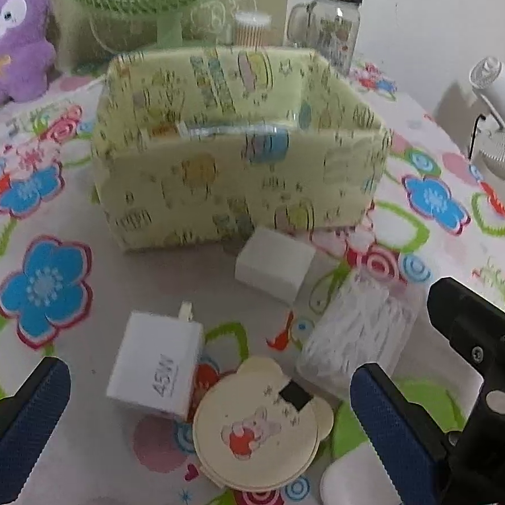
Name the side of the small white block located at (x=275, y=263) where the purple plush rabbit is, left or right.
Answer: left
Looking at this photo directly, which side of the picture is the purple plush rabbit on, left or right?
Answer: left
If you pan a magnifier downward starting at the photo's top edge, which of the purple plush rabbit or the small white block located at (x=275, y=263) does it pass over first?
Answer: the purple plush rabbit
